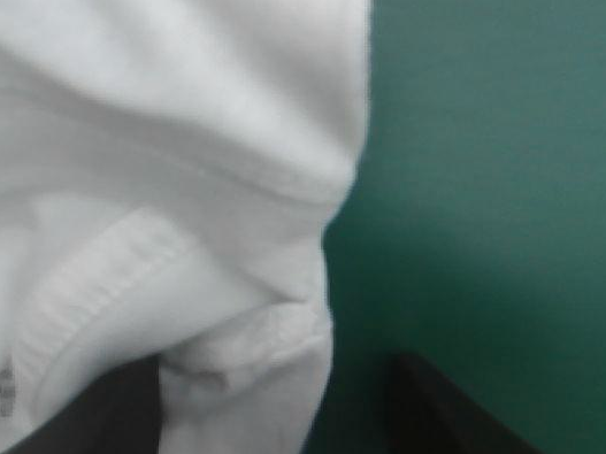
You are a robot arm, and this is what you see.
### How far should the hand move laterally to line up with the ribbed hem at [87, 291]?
About 1.4 in to the left.

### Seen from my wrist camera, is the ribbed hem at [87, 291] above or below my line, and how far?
You need 1.1 in up.

